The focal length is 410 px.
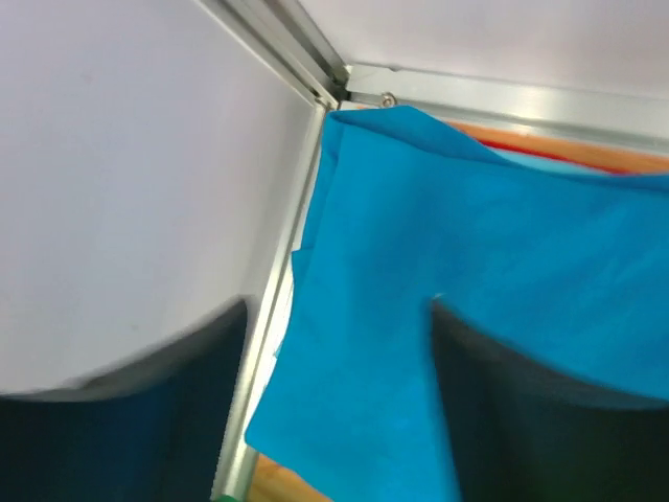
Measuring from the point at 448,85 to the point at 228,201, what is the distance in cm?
17.3

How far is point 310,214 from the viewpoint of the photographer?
0.835 ft

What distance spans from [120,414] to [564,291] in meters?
0.21

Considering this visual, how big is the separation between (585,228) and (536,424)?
174 millimetres

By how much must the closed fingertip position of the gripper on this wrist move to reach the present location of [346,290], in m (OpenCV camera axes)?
(0.004, 0.001, 0.088)

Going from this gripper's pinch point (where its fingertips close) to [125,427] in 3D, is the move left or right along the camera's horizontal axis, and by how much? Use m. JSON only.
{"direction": "left", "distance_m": 0.031}

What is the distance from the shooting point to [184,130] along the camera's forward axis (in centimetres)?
23.7

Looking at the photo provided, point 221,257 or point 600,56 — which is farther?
point 221,257

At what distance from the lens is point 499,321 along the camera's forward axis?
215mm

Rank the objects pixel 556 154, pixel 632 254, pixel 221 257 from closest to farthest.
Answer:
pixel 632 254, pixel 556 154, pixel 221 257

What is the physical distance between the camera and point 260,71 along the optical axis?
0.28 meters

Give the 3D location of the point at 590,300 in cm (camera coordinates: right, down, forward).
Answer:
(12.4, 2.3, 20.2)

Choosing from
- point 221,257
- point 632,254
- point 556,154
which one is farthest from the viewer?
point 221,257

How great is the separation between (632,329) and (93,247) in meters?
0.27

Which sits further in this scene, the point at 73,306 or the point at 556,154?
the point at 556,154

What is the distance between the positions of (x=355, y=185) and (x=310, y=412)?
13.6 centimetres

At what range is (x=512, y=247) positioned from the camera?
0.712ft

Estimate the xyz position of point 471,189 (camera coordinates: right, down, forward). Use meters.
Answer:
(0.072, -0.035, 0.225)

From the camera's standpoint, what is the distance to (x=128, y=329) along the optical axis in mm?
244

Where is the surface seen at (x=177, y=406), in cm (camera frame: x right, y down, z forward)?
(-3.2, 2.9, 7.8)

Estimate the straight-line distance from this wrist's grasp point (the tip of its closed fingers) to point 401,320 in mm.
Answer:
89

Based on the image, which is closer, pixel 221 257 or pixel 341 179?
pixel 341 179

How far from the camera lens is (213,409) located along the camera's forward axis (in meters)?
0.10

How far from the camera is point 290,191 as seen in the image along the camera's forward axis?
34.2cm

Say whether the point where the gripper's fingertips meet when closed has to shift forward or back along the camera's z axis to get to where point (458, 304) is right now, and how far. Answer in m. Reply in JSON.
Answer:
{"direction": "forward", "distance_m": 0.073}

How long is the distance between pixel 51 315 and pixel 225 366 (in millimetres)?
143

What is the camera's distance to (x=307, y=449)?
0.24 m
